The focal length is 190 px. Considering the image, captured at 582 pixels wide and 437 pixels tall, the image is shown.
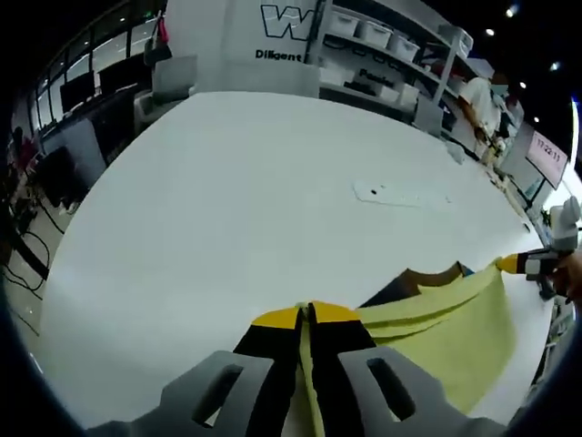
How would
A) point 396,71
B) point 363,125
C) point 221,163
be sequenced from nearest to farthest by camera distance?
point 221,163, point 363,125, point 396,71

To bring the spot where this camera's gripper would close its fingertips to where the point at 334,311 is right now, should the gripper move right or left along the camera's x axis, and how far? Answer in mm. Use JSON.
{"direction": "right", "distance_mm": 23}

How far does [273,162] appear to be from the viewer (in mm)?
290

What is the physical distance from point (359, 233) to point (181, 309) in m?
0.204

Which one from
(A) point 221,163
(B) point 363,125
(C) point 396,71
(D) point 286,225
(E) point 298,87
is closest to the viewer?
(D) point 286,225

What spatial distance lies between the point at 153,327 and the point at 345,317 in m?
0.153

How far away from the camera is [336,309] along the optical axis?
9.6 centimetres

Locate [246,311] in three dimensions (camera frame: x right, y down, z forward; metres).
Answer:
(-0.040, 0.077, 0.142)

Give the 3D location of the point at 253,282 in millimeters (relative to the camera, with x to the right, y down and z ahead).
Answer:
(-37, 57, 161)

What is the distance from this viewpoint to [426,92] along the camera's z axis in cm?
192.6

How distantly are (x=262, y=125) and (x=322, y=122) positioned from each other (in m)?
0.170

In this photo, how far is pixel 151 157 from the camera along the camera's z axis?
0.262m

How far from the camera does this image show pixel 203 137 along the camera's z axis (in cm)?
32.0

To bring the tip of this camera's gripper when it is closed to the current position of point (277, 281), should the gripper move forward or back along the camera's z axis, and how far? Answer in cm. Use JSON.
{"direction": "forward", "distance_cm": 4.1}

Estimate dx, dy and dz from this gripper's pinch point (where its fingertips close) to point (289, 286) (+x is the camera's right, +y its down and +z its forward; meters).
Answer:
(-0.003, 0.010, 0.040)

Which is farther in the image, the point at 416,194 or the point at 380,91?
the point at 380,91

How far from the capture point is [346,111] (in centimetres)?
61.9

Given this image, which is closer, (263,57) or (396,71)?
(263,57)

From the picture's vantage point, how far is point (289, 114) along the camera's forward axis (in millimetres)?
472

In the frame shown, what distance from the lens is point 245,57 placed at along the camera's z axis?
5.212 feet

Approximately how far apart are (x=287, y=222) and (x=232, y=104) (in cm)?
48.2

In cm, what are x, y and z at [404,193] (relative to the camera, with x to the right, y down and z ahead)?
(19.3, -4.4, 30.3)

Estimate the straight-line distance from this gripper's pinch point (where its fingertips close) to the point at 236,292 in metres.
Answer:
0.056

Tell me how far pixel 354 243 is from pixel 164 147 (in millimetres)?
364

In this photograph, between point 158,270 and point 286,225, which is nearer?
point 158,270

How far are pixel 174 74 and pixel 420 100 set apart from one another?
2.557 metres

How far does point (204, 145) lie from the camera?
0.303m
